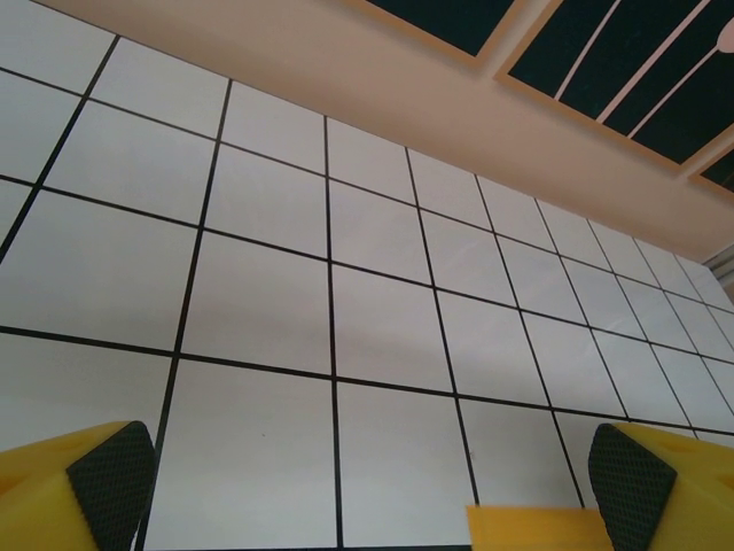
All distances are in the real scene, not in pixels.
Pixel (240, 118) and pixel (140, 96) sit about 8.3 cm from each other.
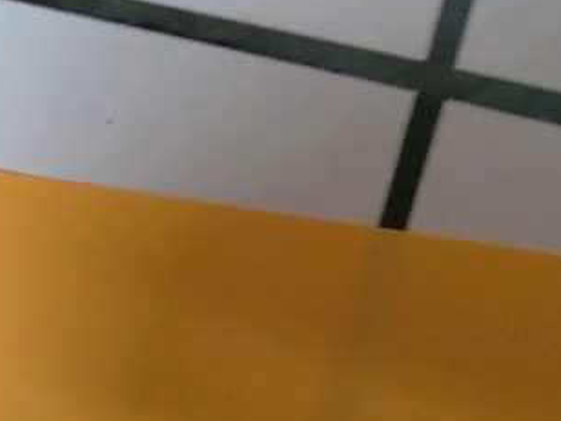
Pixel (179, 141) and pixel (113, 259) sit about 2.0 cm from each other.
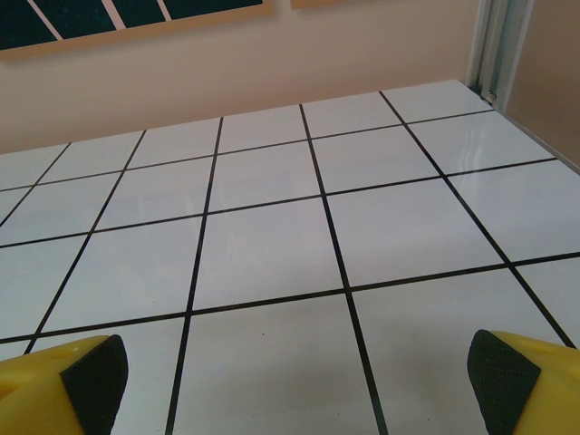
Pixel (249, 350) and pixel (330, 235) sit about 10.1 cm from each other.
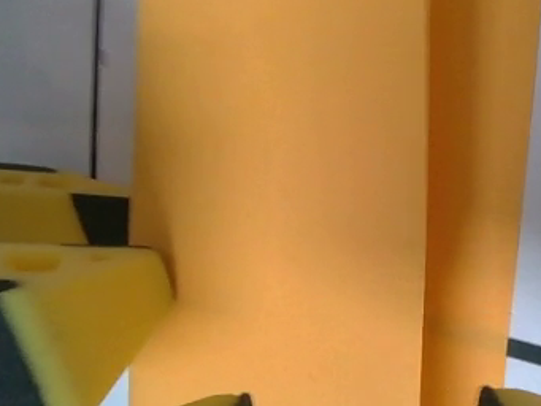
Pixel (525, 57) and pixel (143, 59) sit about 10.2 cm from each other.
